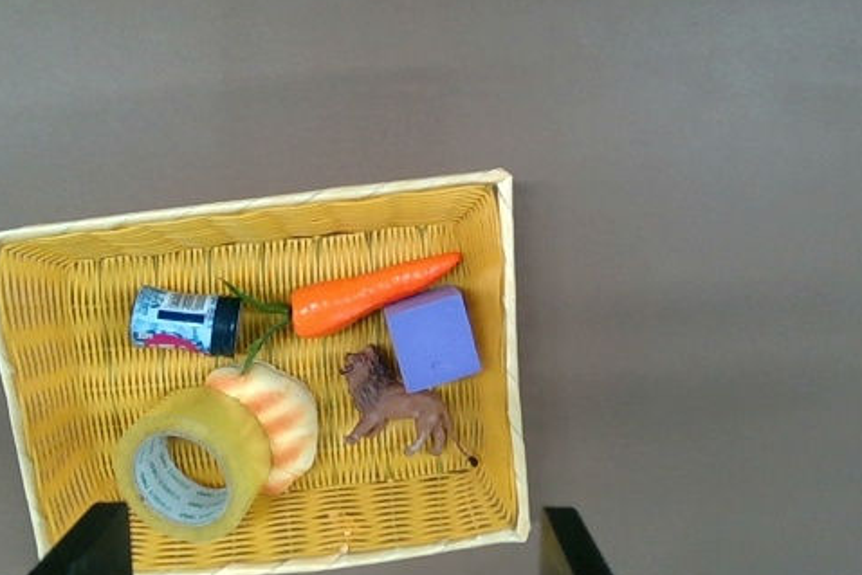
The span of the tape at (193, 511) from edge to edge is 12.1 cm.
